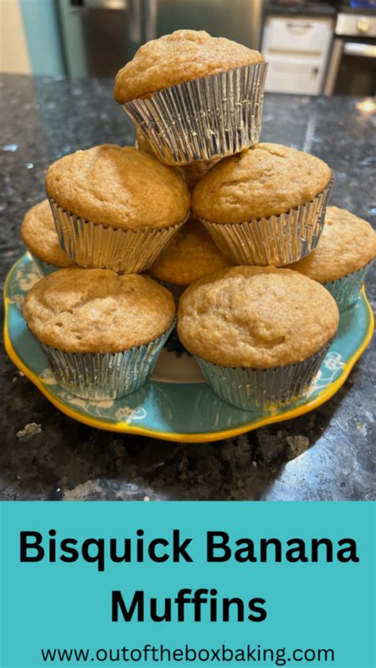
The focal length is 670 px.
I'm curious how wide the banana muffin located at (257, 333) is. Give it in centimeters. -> 7.3 centimeters
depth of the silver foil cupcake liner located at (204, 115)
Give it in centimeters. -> 32.1 centimeters
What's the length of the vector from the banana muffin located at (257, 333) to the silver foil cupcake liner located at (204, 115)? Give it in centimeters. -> 10.8 centimeters
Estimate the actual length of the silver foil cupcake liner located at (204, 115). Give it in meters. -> 0.060 meters
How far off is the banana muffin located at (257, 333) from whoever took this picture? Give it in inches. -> 12.3 inches
